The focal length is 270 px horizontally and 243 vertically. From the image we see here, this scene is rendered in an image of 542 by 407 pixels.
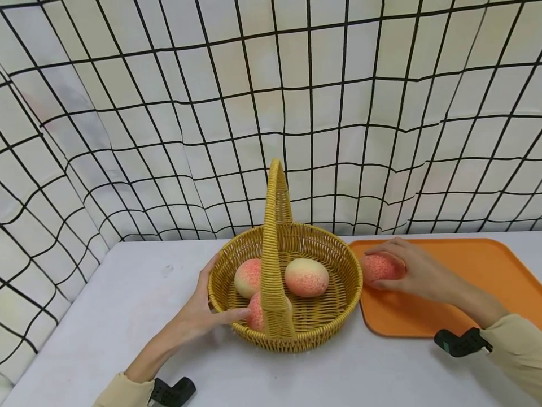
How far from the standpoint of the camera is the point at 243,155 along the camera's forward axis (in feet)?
1.795

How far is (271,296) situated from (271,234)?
7.3cm

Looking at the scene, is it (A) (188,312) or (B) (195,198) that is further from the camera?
(B) (195,198)

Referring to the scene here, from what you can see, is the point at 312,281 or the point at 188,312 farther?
the point at 312,281

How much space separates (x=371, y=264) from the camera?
0.476 metres

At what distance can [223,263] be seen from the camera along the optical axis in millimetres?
505

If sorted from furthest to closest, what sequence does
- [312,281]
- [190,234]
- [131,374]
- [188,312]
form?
[190,234] > [312,281] > [188,312] > [131,374]

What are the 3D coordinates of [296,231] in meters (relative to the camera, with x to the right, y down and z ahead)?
(0.052, 0.063, 0.562)

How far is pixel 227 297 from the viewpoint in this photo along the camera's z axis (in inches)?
19.68

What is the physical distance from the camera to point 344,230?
666 millimetres

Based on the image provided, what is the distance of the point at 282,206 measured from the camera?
523 mm

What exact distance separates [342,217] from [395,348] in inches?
11.98

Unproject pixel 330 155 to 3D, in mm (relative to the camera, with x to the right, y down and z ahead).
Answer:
(117, -105, 543)

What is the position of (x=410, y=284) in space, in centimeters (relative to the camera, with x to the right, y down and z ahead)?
(20.7, 13.4, 41.6)

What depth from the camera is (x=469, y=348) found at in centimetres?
36.0

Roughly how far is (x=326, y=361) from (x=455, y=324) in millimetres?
207

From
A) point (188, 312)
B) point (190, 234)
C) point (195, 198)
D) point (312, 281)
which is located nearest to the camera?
point (188, 312)

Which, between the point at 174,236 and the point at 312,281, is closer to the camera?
the point at 312,281

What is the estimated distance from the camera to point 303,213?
0.648m

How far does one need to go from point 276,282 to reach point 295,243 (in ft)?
0.986

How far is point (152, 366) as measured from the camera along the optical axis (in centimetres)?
34.7

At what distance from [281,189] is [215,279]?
209mm

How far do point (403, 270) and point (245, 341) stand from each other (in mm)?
287
